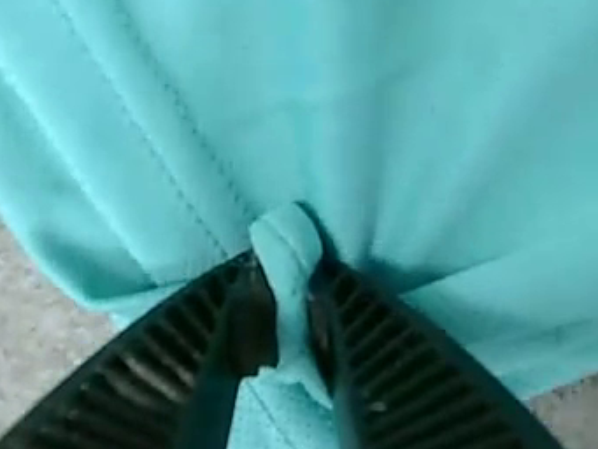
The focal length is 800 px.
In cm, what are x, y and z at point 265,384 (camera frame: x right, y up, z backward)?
(-0.5, -2.5, -12.8)

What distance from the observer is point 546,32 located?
0.108m

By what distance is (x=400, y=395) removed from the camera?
0.316ft

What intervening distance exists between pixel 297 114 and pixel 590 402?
68mm

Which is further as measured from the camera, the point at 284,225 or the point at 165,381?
the point at 284,225

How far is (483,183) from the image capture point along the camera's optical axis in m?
0.116

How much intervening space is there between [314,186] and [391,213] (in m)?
0.012

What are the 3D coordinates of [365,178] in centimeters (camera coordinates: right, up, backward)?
(1.0, 0.7, -11.8)

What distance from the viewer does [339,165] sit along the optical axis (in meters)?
0.118

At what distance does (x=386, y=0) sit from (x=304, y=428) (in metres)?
0.068

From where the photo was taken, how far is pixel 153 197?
0.395ft

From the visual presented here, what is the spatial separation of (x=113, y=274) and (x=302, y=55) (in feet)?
0.147

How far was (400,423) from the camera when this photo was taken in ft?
0.303

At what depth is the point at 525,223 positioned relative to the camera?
0.117m

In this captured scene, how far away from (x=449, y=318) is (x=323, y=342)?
22mm

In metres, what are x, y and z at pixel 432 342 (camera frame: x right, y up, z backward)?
(0.017, -0.015, -0.104)

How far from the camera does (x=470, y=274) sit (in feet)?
0.393

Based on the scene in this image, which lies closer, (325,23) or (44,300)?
(325,23)

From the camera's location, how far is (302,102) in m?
0.115

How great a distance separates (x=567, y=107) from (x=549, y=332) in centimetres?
3.4

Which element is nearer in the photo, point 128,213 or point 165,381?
point 165,381
